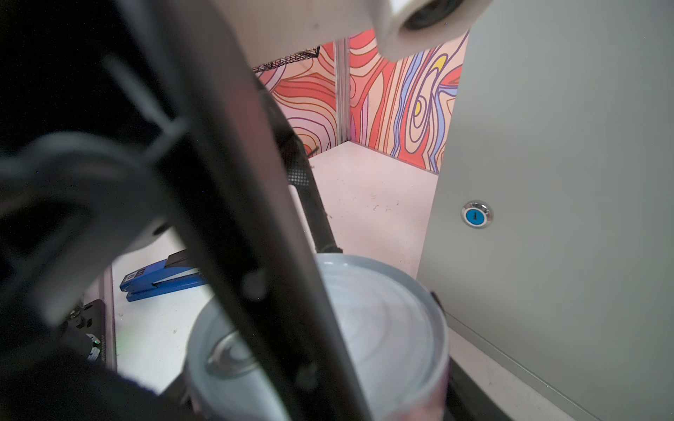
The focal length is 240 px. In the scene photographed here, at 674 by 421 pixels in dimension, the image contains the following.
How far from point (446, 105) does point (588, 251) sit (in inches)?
19.11

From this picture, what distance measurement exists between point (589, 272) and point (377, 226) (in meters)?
0.317

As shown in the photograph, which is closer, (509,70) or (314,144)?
(509,70)

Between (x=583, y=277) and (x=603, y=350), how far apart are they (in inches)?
2.68

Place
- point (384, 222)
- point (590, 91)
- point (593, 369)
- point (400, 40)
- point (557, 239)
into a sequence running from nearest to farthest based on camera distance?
point (400, 40) < point (590, 91) < point (557, 239) < point (593, 369) < point (384, 222)

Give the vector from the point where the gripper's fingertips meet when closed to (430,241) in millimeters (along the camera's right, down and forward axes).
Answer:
(130, -14, 187)

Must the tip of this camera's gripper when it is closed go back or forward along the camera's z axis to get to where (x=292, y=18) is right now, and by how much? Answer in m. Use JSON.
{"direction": "back", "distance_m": 0.024}

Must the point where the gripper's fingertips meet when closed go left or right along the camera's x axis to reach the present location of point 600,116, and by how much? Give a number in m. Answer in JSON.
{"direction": "right", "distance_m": 0.169}

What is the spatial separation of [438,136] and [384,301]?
0.633 metres

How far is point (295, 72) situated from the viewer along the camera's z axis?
67.6 cm

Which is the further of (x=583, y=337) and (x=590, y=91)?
(x=583, y=337)

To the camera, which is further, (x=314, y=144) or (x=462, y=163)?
(x=314, y=144)

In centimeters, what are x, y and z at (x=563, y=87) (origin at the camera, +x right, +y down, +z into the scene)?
(15.2, -7.2, 14.9)

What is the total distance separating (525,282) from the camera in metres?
0.219

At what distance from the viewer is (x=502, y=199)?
8.02 inches

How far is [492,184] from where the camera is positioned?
20.4 centimetres

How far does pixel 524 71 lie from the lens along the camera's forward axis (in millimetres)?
159

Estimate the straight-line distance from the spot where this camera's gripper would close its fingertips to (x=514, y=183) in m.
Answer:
0.198

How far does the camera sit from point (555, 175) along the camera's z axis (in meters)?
0.171

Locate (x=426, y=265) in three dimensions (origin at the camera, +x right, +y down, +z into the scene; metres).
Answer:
(0.133, 0.068, 0.303)

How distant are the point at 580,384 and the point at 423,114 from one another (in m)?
0.558

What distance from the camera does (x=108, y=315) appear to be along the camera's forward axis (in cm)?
38.0

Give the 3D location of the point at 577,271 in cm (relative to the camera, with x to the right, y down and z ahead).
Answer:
(20.1, 4.6, 18.6)

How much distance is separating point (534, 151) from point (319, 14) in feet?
0.615

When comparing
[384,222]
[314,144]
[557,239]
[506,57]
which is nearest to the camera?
[506,57]

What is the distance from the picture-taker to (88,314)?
1.225ft

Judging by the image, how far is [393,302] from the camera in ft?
0.266
